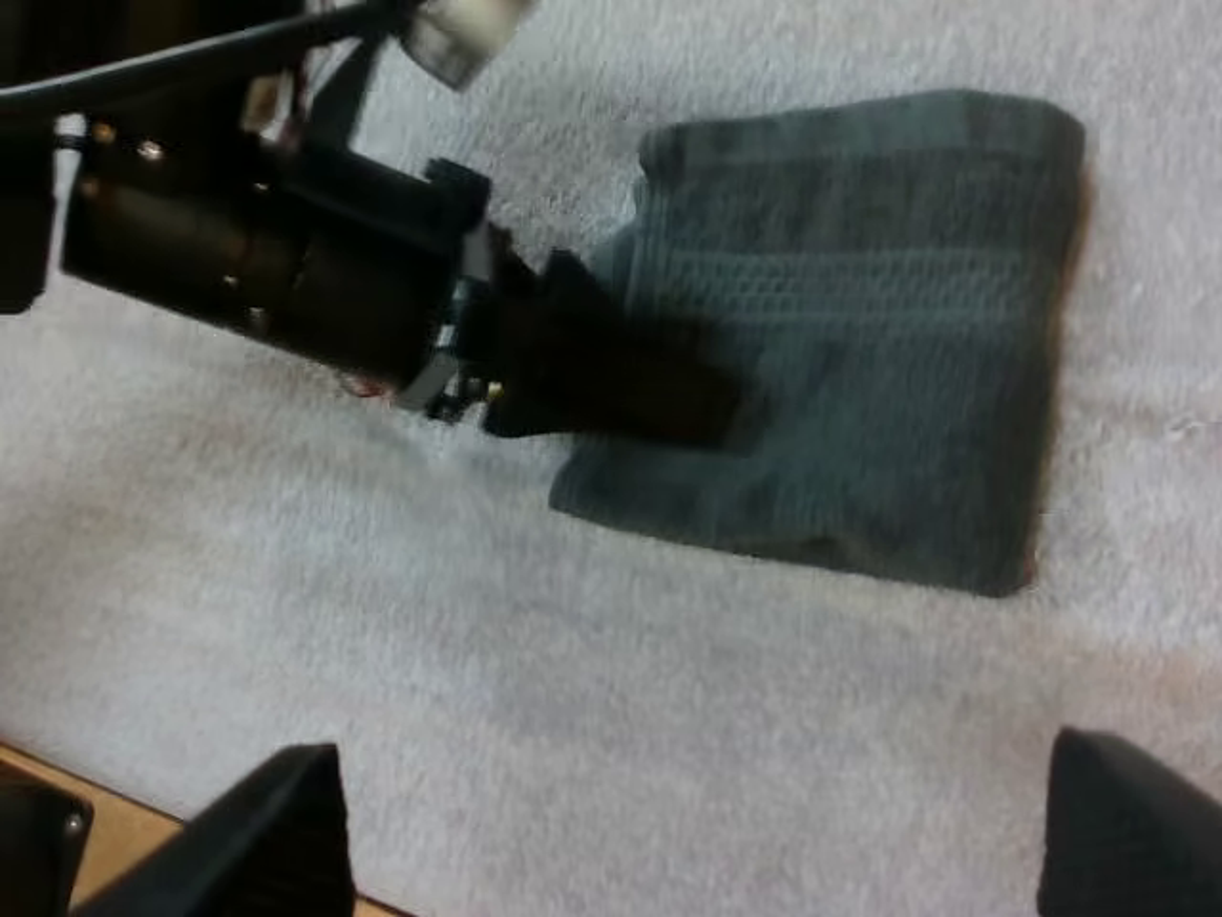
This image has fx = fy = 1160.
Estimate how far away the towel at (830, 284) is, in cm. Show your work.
Real size ~ 15.7 cm
Opposite edges: (785, 561), (861, 103)
Size in the image = sqrt((861 - 785)**2 + (561 - 103)**2) = 464 px
Depth = focal length * real size / size in the image = 1160 * 15.7 / 464 = 39.2 cm
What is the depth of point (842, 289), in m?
0.381
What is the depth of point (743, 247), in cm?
40.3
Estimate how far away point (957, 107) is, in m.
0.378
